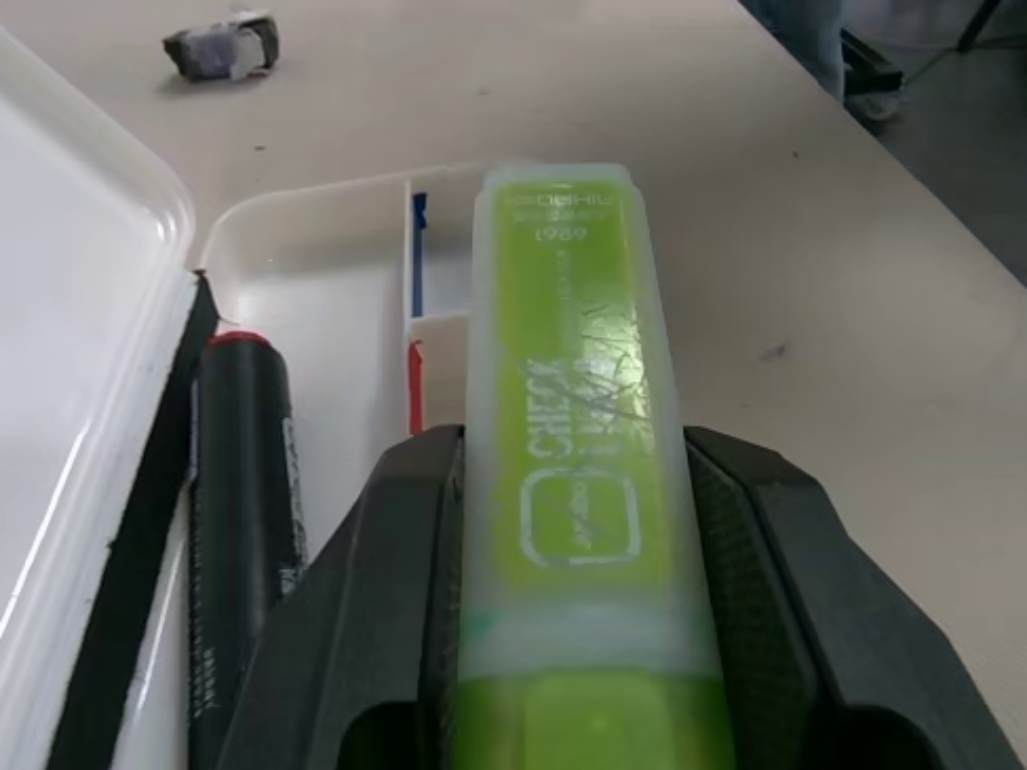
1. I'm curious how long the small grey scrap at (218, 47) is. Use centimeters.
That's around 3.8 cm.
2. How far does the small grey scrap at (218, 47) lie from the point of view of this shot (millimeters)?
About 291 mm.
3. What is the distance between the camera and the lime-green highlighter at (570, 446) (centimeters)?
It's about 9.6 cm away.
